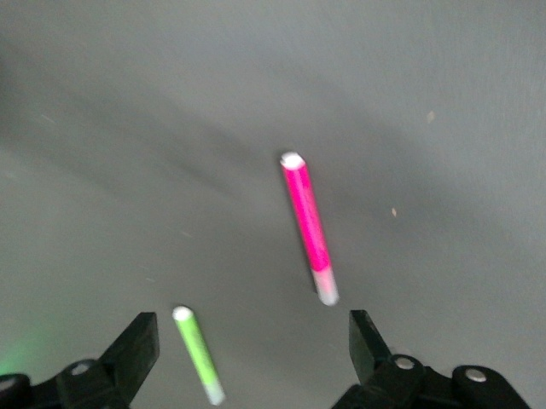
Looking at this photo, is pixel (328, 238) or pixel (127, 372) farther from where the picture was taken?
pixel (328, 238)
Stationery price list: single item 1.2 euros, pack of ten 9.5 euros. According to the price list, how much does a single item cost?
1.2 euros
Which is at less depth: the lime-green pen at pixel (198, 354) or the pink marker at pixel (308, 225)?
pink marker
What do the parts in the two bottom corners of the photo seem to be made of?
They seem to be made of black plastic or dark-coated metal, with metal screws.
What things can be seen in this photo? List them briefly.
pink marker, green marker, black gripper fingers, grey surface
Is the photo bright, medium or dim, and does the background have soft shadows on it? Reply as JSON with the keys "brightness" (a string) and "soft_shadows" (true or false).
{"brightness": "medium", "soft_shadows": true}
